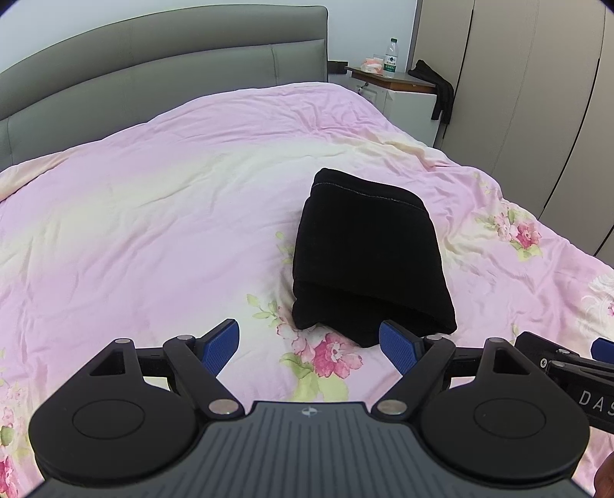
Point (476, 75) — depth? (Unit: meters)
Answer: 1.360 meters.
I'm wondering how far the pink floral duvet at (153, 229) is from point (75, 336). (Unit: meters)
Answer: 0.263 meters.
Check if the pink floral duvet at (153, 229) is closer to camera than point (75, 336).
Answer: No.
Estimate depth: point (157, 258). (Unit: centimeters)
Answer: 46.6 centimeters.
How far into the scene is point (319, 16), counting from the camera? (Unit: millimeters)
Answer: 1109 millimeters.
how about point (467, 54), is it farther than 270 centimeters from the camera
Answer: No.
